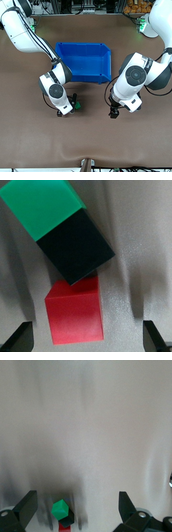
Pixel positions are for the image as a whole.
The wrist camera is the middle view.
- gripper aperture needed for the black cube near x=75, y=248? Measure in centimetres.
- 3.3 cm
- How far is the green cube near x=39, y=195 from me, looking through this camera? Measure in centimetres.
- 10.2 cm
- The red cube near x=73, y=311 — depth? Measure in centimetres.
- 11.7 cm
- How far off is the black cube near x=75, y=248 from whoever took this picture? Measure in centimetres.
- 10.8 cm
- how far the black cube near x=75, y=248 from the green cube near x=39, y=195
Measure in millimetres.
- 35 mm
